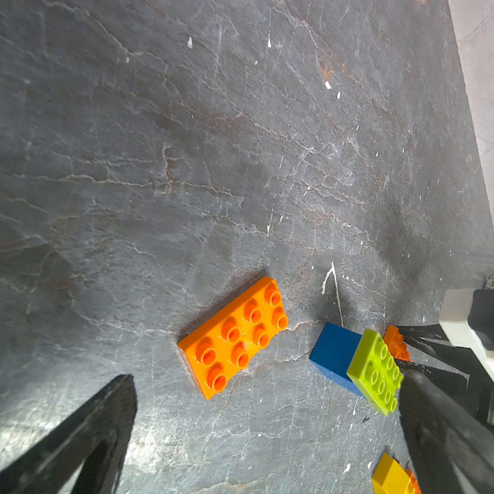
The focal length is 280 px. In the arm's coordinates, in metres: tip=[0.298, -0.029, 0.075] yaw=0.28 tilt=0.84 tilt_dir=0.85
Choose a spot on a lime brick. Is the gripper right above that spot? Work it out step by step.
Lime brick: at (373, 371)
Going straight down, the gripper lands at: (191, 342)
Error right in the picture ≈ 0.106 m
Error up in the picture ≈ -0.037 m
Picture right, in the arm's axes = (cos(yaw), sin(yaw)) = (cos(0.28), sin(0.28)) = (0.961, 0.276)
Picture up, in the arm's axes = (-sin(yaw), cos(yaw)) = (-0.276, 0.961)
Move = error right * picture right + error up * picture up = 0.106 * (0.961, 0.276) + (-0.037) * (-0.276, 0.961) = (0.112, -0.006) m
Goal = tip + move = (0.298, -0.029) + (0.112, -0.006) = (0.410, -0.035) m
Distance to move = sqrt(0.112^2 + (-0.006)^2) = 0.112 m
Lined up (within 0.02 m)? 0.112 >= 0.02, so no
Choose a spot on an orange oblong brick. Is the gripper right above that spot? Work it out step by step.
Orange oblong brick: at (220, 348)
Going straight down, the gripper lands at: (191, 342)
Error right in the picture ≈ 0.016 m
Error up in the picture ≈ -0.008 m
Picture right, in the arm's axes = (cos(yaw), sin(yaw)) = (cos(0.28), sin(0.28)) = (0.961, 0.276)
Picture up, in the arm's axes = (-sin(yaw), cos(yaw)) = (-0.276, 0.961)
Move = error right * picture right + error up * picture up = 0.016 * (0.961, 0.276) + (-0.008) * (-0.276, 0.961) = (0.018, -0.003) m
Goal = tip + move = (0.298, -0.029) + (0.018, -0.003) = (0.316, -0.032) m
Distance to move = sqrt(0.018^2 + (-0.003)^2) = 0.018 m
Lined up (within 0.02 m)? 0.018 < 0.02, so yes
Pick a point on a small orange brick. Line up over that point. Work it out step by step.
Small orange brick: at (398, 338)
Going straight down, the gripper lands at: (191, 342)
Error right in the picture ≈ 0.239 m
Error up in the picture ≈ -0.065 m
Picture right, in the arm's axes = (cos(yaw), sin(yaw)) = (cos(0.28), sin(0.28)) = (0.961, 0.276)
Picture up, in the arm's axes = (-sin(yaw), cos(yaw)) = (-0.276, 0.961)
Move = error right * picture right + error up * picture up = 0.239 * (0.961, 0.276) + (-0.065) * (-0.276, 0.961) = (0.248, 0.003) m
Goal = tip + move = (0.298, -0.029) + (0.248, 0.003) = (0.546, -0.026) m
Distance to move = sqrt(0.248^2 + 0.003^2) = 0.248 m
Lined up already (within 0.02 m)? 0.248 >= 0.02, so no
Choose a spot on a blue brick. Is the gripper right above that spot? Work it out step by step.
Blue brick: at (338, 342)
Going straight down, the gripper lands at: (191, 342)
Error right in the picture ≈ 0.116 m
Error up in the picture ≈ -0.031 m
Picture right, in the arm's axes = (cos(yaw), sin(yaw)) = (cos(0.28), sin(0.28)) = (0.961, 0.276)
Picture up, in the arm's axes = (-sin(yaw), cos(yaw)) = (-0.276, 0.961)
Move = error right * picture right + error up * picture up = 0.116 * (0.961, 0.276) + (-0.031) * (-0.276, 0.961) = (0.120, 0.002) m
Goal = tip + move = (0.298, -0.029) + (0.120, 0.002) = (0.418, -0.027) m
Distance to move = sqrt(0.120^2 + 0.002^2) = 0.120 m
Lined up (within 0.02 m)? 0.120 >= 0.02, so no
